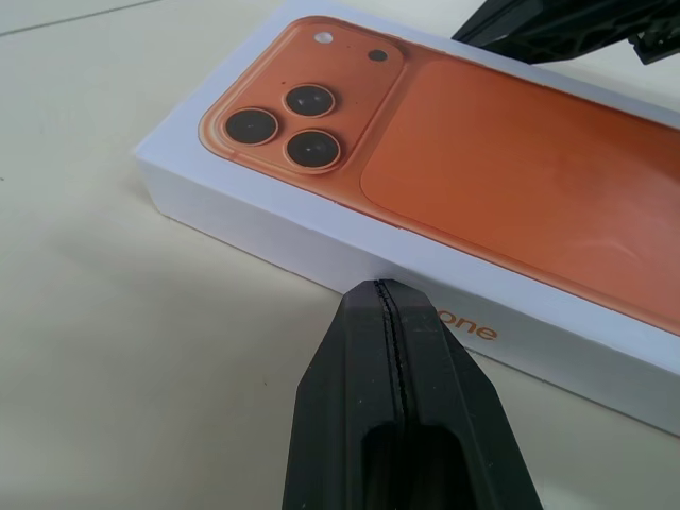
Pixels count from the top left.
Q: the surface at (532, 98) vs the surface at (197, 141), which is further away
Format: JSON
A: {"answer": "surface at (532, 98)"}
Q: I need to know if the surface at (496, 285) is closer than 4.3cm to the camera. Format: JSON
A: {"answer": false}
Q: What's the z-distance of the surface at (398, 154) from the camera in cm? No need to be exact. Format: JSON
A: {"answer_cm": 11}
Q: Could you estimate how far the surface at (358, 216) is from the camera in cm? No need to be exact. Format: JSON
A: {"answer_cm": 9}
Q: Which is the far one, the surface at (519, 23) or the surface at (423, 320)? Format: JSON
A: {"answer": "surface at (519, 23)"}
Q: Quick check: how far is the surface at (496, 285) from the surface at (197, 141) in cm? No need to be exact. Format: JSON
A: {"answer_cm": 8}
